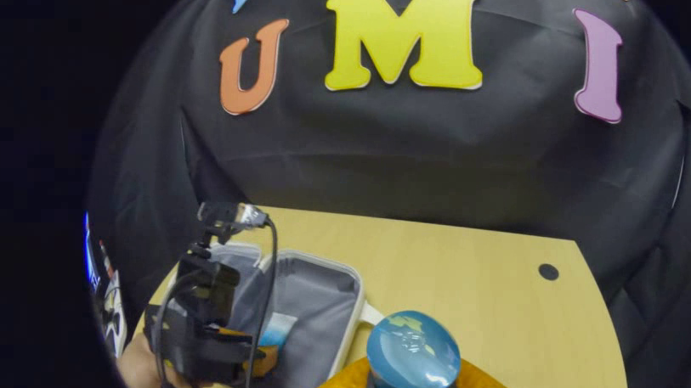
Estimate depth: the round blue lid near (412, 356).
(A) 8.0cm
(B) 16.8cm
A

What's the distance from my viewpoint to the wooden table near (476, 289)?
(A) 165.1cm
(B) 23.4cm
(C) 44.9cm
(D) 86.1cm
C

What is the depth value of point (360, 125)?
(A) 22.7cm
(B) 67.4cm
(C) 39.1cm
B

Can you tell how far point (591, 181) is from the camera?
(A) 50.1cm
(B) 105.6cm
A

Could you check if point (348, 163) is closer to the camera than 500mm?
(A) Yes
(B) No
B

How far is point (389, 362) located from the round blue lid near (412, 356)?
0.9cm

